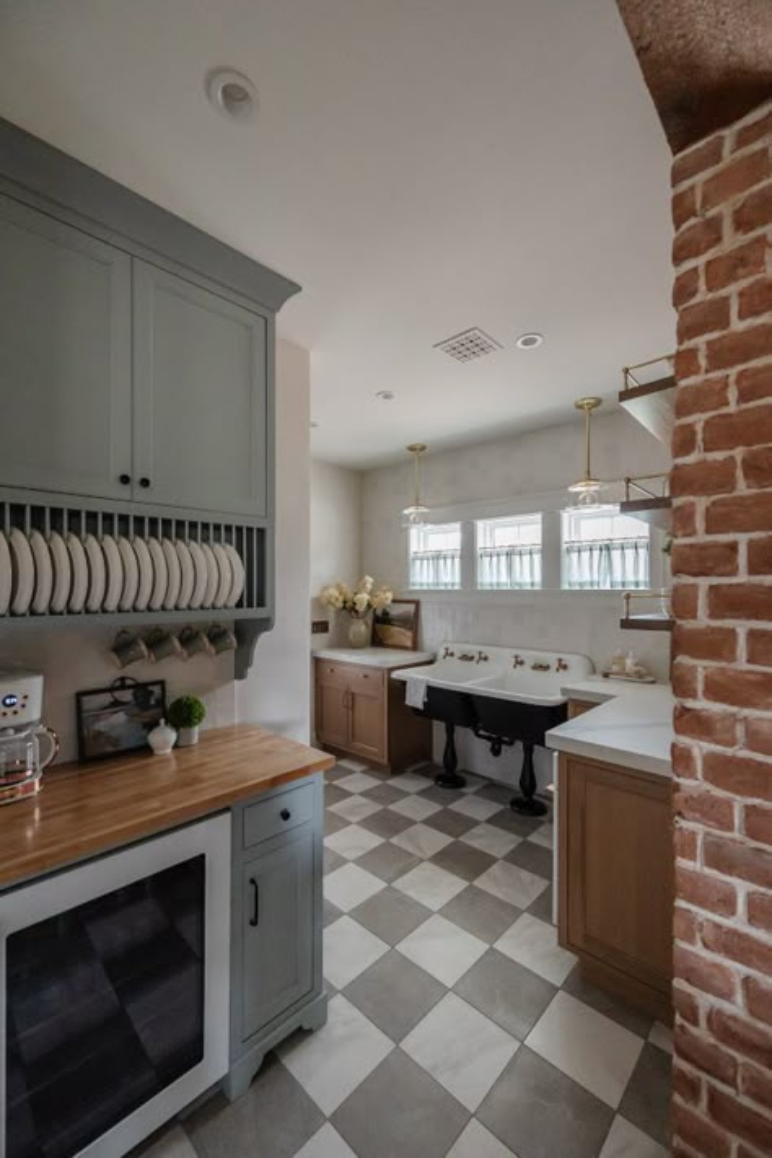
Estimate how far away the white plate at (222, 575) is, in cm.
168.6
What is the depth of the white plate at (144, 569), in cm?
148.9
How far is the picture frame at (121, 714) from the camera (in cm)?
165.6
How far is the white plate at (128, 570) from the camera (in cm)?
145.8
